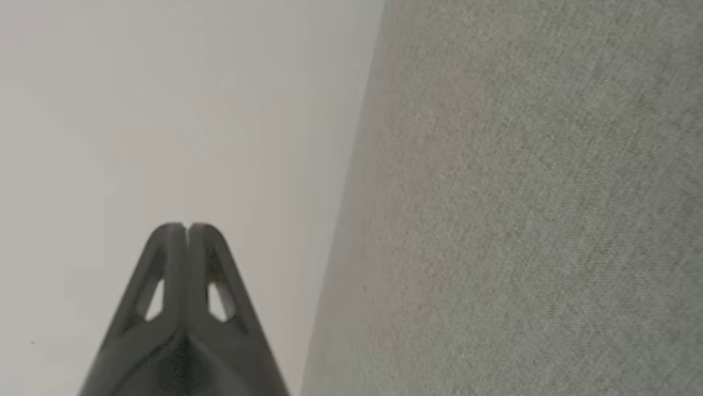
Operator: Along the viewing direction, how far away is the spot at pixel 698,68 (m)?
Robot: 0.163
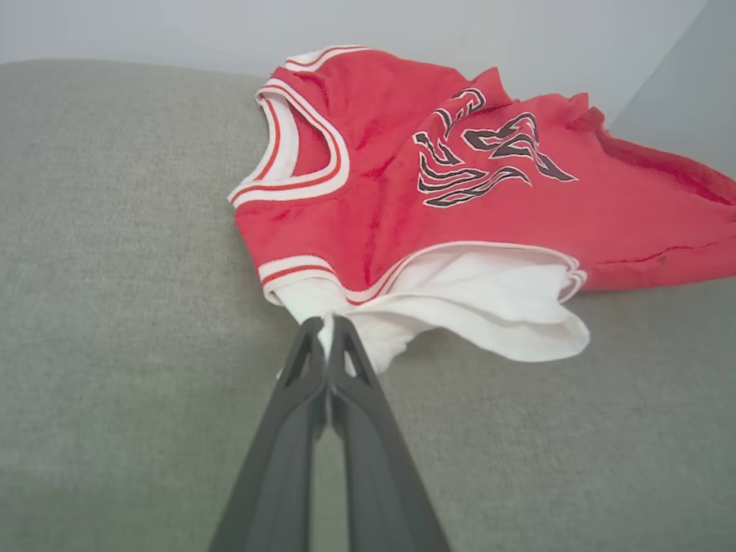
Operator: Along the viewing direction, how far away is the spot at pixel 138,459 (m)?
Robot: 0.146
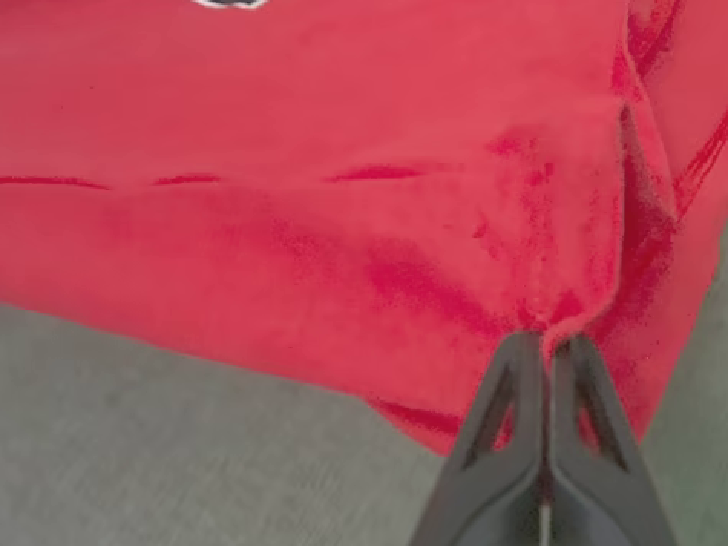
Operator: Along the viewing direction, how far away is the garment at 296,100 (m)?
Robot: 0.231
